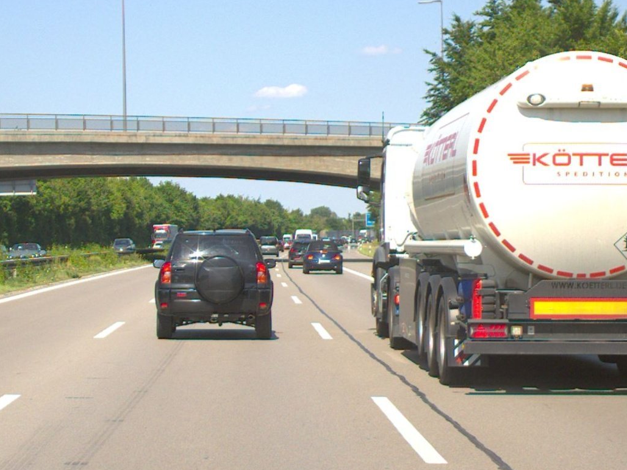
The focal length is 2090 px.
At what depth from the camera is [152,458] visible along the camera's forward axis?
14.3m

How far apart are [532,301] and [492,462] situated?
559 centimetres

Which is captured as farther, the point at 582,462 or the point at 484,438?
the point at 484,438

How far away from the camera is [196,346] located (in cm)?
2835

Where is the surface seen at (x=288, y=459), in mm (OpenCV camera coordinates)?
(-174, 1532, 14352)

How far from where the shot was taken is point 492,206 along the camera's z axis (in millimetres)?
20289

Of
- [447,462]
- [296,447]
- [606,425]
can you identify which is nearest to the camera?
[447,462]

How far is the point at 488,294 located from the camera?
794 inches

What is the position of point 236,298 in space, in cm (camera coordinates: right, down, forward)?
(-109, 89, 2968)

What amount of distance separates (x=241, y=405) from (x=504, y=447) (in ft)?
13.1

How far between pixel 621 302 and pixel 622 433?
9.39ft

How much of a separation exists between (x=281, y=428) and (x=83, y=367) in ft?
24.8

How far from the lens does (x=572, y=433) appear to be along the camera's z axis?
54.5ft

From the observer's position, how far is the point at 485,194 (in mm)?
20911

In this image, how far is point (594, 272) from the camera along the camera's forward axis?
1984cm

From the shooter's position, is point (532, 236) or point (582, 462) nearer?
point (582, 462)

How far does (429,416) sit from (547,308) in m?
1.99

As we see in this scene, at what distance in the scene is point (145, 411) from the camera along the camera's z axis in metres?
18.1

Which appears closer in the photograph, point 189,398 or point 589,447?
point 589,447

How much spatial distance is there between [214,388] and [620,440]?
19.1 ft

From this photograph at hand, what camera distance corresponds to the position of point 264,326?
30.1 metres

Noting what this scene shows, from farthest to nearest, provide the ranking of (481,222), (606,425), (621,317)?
(481,222)
(621,317)
(606,425)

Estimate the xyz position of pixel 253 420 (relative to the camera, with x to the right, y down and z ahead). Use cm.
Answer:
(-50, 153, 1724)
